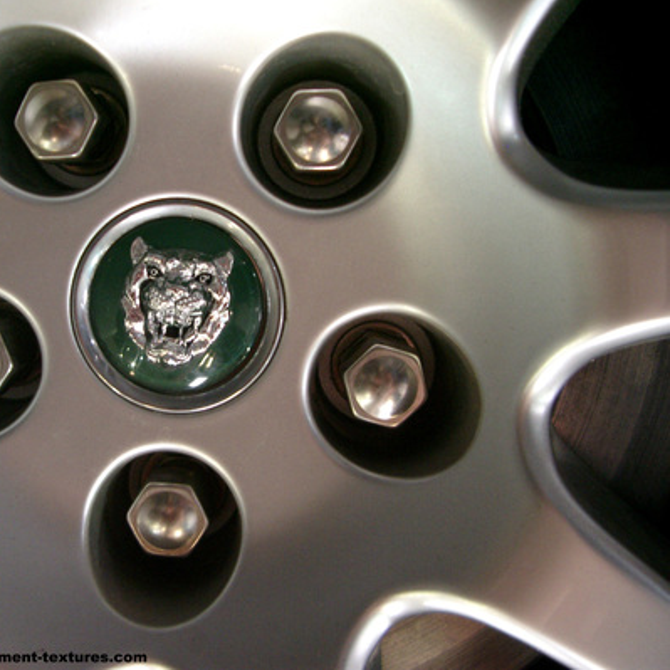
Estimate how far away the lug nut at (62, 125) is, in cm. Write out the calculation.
Edges: (14, 120), (99, 120)
Physical span ≈ 2.3 cm
Span in the image = 99 − 14 = 85 px
Focal length ≈ 980 px
Depth = focal length × physical span / span in the image = 980 × 2.3 / 85 = 26.5 cm
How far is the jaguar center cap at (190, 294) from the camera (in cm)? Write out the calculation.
Edges: (69, 305), (284, 305)
Physical span ≈ 5.6 cm
Span in the image = 284 − 69 = 215 px
Depth = focal length × physical span / span in the image = 980 × 5.6 / 215 = 25.5 cm
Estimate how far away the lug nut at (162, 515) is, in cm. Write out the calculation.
Edges: (126, 519), (208, 519)
Physical span ≈ 2.3 cm
Span in the image = 208 − 126 = 82 px
Depth = focal length × physical span / span in the image = 980 × 2.3 / 82 = 27.5 cm
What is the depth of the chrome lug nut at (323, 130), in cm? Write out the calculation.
Edges: (273, 130), (362, 130)
Physical span ≈ 2.3 cm
Span in the image = 362 − 273 = 89 px
Depth = focal length × physical span / span in the image = 980 × 2.3 / 89 = 25.3 cm
